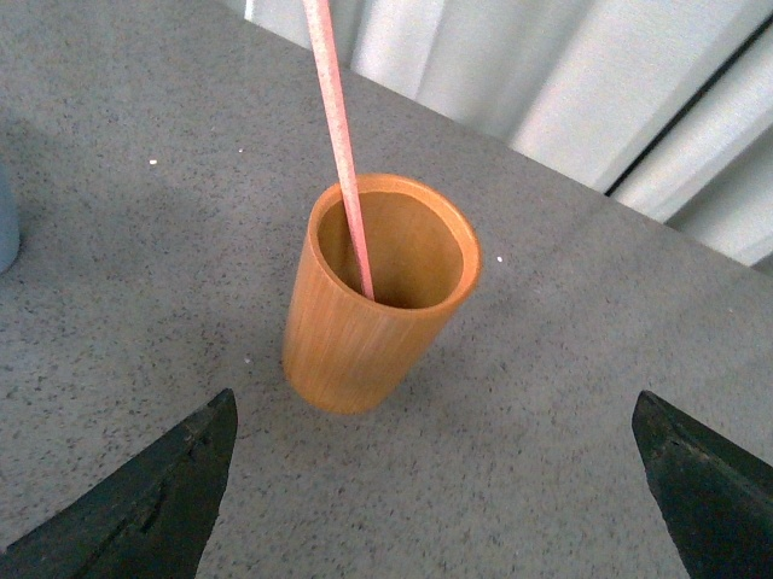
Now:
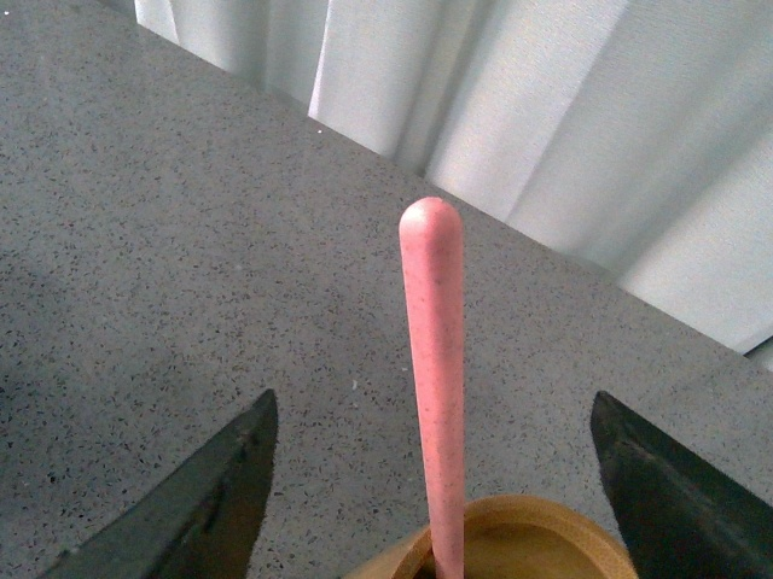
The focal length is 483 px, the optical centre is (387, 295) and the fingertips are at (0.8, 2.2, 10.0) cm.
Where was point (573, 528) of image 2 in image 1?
[425, 194]
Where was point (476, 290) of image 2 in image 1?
[392, 146]
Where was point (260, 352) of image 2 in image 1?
[229, 186]
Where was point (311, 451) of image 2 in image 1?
[274, 245]
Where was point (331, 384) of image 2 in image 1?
[285, 205]
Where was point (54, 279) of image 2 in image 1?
[62, 138]
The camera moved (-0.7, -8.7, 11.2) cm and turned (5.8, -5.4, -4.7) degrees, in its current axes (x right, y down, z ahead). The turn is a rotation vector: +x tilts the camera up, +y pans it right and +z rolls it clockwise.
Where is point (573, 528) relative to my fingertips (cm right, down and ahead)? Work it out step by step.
In image 1: (425, 194)
Lens distortion: small
Corrected for the turn = (425, 194) rotated by (-5.8, 5.4, 4.7) degrees = (476, 248)
Parallax in y = 248 − 528 = -280 px
Pixels from centre = 248 − 295 = -47 px
Depth = (focal length × move down − pixels from centre × move ahead) / parallax = (483 × (-8.7) − (-47) × 11.2) / (-280) = (-4202.1 − (-526.4)) / (-280) = -3675.7 / (-280) = 13.1 cm
Right of the camera = (x − centre x) × depth / focal length = (573 − 387) × 13.1 / 483 = 5.0 cm
Down from the camera = (y − centre y) × depth / focal length = (528 − 295) × 13.1 / 483 = 6.3 cm
From the fingertips = (right, down, depth) − fingertips = (5.0, 6.3, 13.1) − (0.8, 2.2, 10.0) = (4.2, 4.1, 3.1) cm
Would closing now pinch that exact spot? no
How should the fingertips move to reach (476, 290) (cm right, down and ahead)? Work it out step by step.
In image 1: (392, 146)
Lens distortion: small
Corrected for the turn = (392, 146) rotated by (-5.8, 5.4, 4.7) degrees = (447, 200)
Parallax in y = 200 − 290 = -90 px
Pixels from centre = 200 − 295 = -95 px
Depth = (focal length × move down − pixels from centre × move ahead) / parallax = (483 × (-8.7) − (-95) × 11.2) / (-90) = (-4202.1 − (-1064)) / (-90) = -3138.1 / (-90) = 34.9 cm
Right of the camera = (x − centre x) × depth / focal length = (476 − 387) × 34.9 / 483 = 6.4 cm
Down from the camera = (y − centre y) × depth / focal length = (290 − 295) × 34.9 / 483 = -0.4 cm
From the fingertips = (right, down, depth) − fingertips = (6.4, -0.4, 34.9) − (0.8, 2.2, 10.0) = (5.6, -2.6, 24.9) cm
Would closing now pinch that exact spot? no
